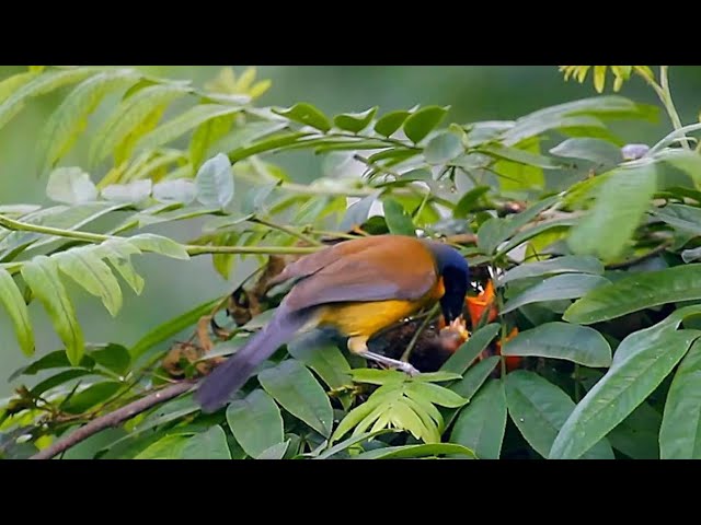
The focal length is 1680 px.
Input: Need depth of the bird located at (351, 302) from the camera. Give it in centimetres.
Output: About 134.7 cm.
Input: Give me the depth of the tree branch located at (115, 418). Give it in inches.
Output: About 44.5 in.
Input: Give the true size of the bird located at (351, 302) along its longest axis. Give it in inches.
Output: About 9.1 in.
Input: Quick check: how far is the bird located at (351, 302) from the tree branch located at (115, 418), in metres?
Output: About 0.278 m.
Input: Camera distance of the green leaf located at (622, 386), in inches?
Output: About 37.8 in.
